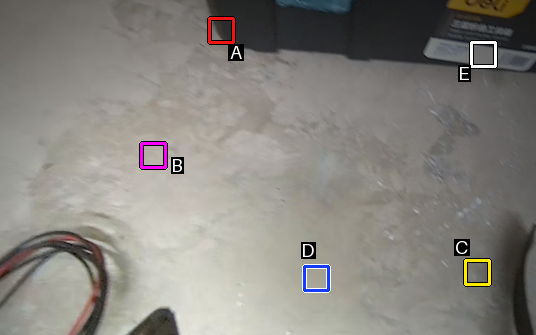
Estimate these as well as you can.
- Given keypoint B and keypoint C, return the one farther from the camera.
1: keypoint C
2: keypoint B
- 2
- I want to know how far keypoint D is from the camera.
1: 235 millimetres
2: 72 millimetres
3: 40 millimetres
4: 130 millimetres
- 1
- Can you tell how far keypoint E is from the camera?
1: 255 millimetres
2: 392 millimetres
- 1
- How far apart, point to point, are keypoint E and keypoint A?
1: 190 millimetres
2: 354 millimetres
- 1
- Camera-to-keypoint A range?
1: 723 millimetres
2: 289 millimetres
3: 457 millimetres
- 2
